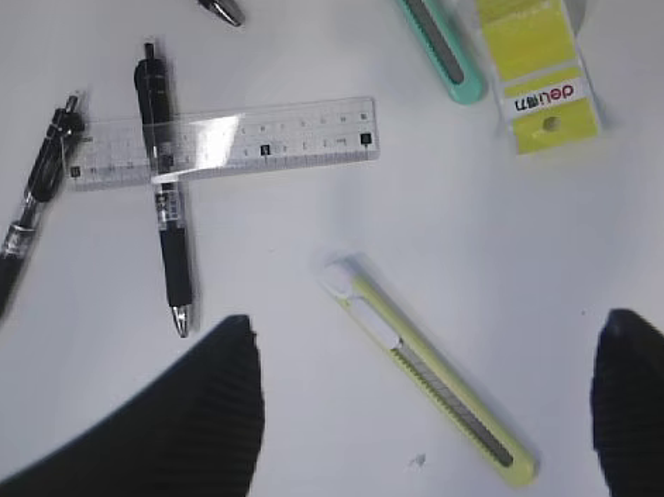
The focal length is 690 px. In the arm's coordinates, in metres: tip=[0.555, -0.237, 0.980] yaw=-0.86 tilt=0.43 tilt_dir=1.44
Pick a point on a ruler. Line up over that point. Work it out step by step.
Ruler: at (320, 133)
Going straight down, the gripper lands at: (542, 200)
Error right in the image: about -0.105 m
Error up in the image: about 0.028 m
Image right, in the arm's axes = (cos(yaw), sin(yaw)) = (cos(-0.86), sin(-0.86)) = (0.652, -0.758)
Image up, in the arm's axes = (-sin(yaw), cos(yaw)) = (0.758, 0.652)
Move = error right * image right + error up * image up = -0.105 * (0.652, -0.758) + 0.028 * (0.758, 0.652) = (-0.047, 0.098) m
Target = tip + move = (0.555, -0.237) + (-0.047, 0.098) = (0.508, -0.139) m
Distance to move = sqrt((-0.047)^2 + 0.098^2) = 0.109 m
Lined up before moving (within 0.02 m)? 0.109 >= 0.02, so no
